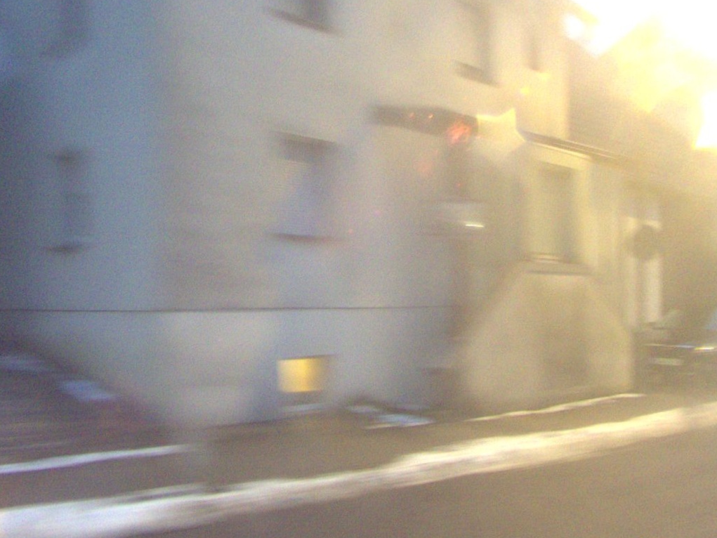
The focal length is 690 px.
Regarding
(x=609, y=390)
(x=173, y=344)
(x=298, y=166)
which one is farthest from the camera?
(x=609, y=390)

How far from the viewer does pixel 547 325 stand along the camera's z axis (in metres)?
10.4

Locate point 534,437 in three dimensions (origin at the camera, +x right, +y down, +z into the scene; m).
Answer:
(1.91, 1.79, 7.90)

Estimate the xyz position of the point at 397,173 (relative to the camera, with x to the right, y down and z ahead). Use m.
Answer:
(0.53, -1.32, 10.21)

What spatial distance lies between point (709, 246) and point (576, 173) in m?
9.49

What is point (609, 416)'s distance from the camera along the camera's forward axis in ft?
29.2

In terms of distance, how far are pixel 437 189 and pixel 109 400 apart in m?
4.72

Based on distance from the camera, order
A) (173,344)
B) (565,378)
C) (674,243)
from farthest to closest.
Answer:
(674,243) > (565,378) > (173,344)

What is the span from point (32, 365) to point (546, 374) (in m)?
7.26

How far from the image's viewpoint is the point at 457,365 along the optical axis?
884 centimetres

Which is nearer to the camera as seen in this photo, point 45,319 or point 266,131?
point 266,131

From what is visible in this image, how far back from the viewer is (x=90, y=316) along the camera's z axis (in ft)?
28.0

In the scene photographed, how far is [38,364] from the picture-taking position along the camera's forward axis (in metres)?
9.02

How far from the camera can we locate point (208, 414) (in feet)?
25.5

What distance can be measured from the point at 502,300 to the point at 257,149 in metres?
3.84

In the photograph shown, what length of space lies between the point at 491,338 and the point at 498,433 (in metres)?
1.76

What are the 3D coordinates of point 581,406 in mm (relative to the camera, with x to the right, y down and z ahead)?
(3081, 1854, 10095)

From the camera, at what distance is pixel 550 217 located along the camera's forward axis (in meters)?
11.2

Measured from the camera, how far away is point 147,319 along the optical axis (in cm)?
752

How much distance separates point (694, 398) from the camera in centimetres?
1133

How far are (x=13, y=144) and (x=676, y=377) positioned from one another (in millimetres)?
12117

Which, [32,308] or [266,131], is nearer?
[266,131]

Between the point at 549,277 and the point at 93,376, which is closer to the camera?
the point at 93,376
